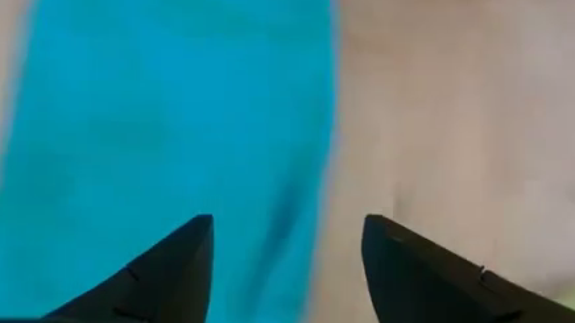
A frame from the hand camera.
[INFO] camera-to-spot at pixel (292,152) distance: 20.6 cm.
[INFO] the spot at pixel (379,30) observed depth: 23.3 cm.
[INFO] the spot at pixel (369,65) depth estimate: 22.6 cm.
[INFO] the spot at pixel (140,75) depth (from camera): 21.2 cm.
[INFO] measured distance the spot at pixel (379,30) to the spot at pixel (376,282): 17.0 cm.
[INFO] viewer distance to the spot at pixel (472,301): 6.5 cm.
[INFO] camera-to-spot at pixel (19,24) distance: 21.6 cm.
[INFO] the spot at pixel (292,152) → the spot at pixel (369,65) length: 6.4 cm.
